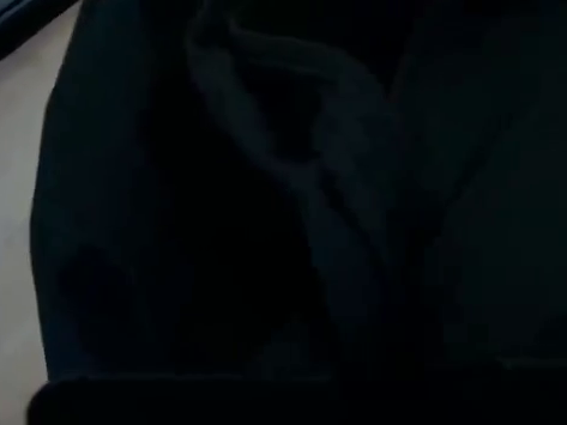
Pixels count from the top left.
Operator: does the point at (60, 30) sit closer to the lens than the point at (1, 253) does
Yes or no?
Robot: No
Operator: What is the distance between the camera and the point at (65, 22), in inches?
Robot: 13.6 inches
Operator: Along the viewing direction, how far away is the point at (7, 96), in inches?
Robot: 12.0 inches
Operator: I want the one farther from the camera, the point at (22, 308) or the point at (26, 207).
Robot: The point at (26, 207)
